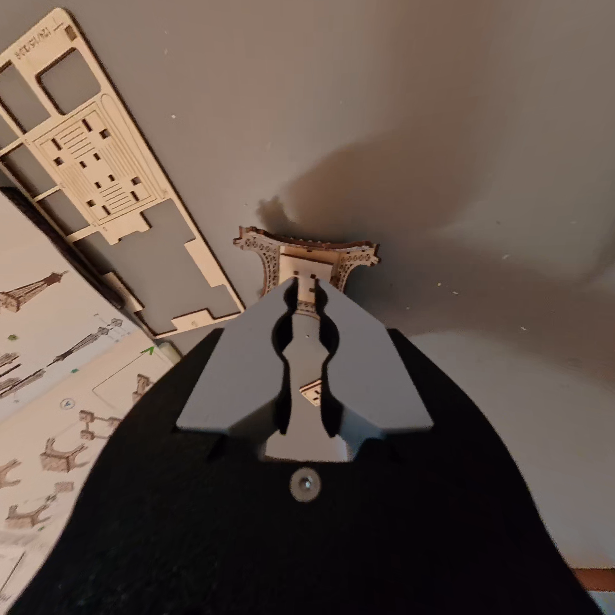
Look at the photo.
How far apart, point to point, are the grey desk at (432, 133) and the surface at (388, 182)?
1 inch.
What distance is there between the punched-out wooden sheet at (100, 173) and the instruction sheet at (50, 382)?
6 inches.
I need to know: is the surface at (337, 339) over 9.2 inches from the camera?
No.
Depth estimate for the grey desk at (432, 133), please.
5 inches.
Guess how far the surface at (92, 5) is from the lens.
4 inches.
